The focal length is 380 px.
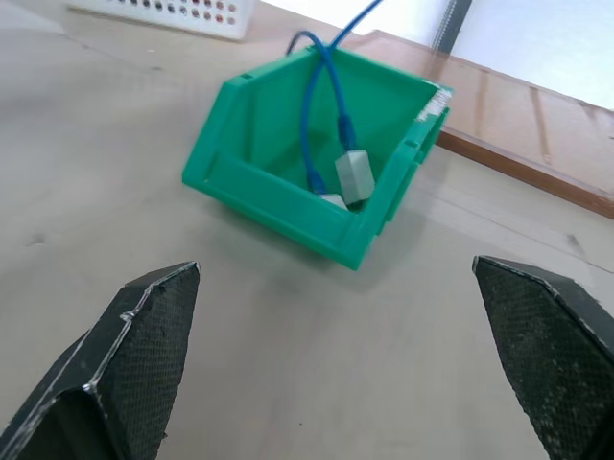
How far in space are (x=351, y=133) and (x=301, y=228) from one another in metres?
0.106

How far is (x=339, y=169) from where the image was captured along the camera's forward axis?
0.860ft

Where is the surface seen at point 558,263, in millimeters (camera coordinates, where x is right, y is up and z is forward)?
(192, -25, 280)

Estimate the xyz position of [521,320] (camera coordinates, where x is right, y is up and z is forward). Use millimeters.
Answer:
(47, -19, 80)

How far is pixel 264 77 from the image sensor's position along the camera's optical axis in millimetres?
225

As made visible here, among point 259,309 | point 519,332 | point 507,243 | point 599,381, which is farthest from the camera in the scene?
point 507,243

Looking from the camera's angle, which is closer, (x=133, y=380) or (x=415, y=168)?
(x=133, y=380)

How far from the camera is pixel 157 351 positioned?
7.4 centimetres

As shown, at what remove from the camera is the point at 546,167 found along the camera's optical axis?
1.205 ft

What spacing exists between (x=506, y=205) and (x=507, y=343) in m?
0.281

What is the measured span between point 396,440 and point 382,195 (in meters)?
0.113

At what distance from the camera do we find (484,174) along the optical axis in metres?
0.363

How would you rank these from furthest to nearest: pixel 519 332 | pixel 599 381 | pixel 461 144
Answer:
pixel 461 144 → pixel 519 332 → pixel 599 381

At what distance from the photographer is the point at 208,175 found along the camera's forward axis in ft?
0.714

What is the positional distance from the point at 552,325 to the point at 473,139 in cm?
35.5

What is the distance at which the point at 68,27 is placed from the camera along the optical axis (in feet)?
1.406

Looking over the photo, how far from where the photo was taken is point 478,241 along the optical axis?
27.9 centimetres

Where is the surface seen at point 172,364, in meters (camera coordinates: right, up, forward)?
(-0.028, -0.030, 0.082)

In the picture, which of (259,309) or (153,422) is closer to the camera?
(153,422)

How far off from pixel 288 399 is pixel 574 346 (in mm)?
122

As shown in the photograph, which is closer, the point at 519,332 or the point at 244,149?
the point at 519,332

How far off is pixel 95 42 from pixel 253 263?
1.174 ft

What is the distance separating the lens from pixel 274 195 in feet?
0.701
